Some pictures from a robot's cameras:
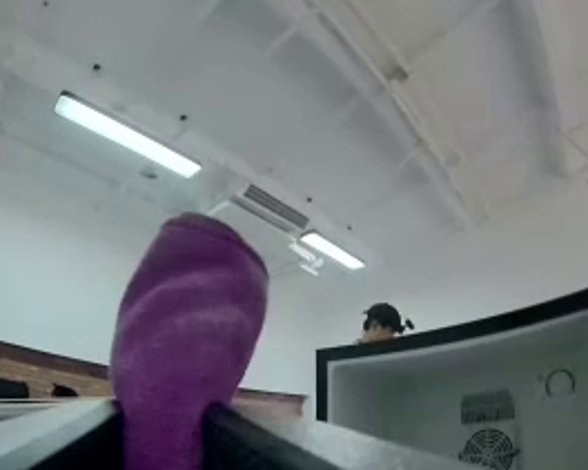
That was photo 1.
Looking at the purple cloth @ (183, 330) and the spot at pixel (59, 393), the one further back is the spot at pixel (59, 393).
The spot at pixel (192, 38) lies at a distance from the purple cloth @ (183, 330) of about 2.78 metres.
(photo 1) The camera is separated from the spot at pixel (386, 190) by 4.22 metres.
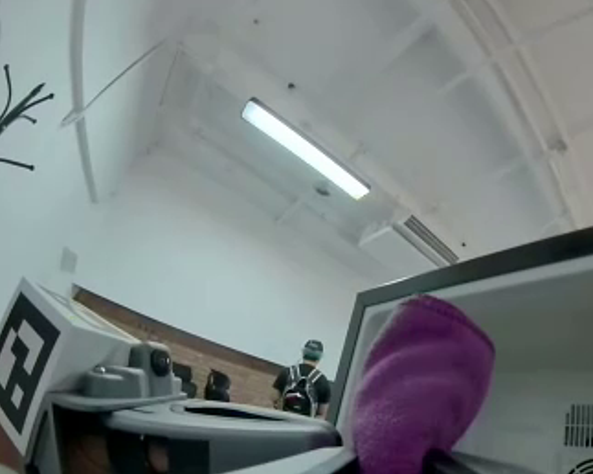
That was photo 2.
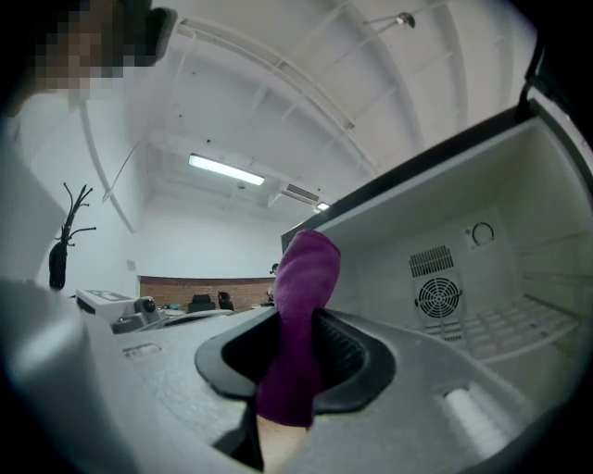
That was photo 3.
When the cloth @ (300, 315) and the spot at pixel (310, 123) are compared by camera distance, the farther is the spot at pixel (310, 123).
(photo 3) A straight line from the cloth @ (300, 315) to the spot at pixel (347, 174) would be 3.80 metres long.
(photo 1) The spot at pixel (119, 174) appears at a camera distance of 3.10 metres.
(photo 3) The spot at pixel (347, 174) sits 3.29 metres from the camera.
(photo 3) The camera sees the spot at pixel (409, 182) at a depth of 0.12 metres.
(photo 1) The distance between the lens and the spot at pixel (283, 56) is 2.60 metres.
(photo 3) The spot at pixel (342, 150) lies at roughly 2.61 metres from the camera.
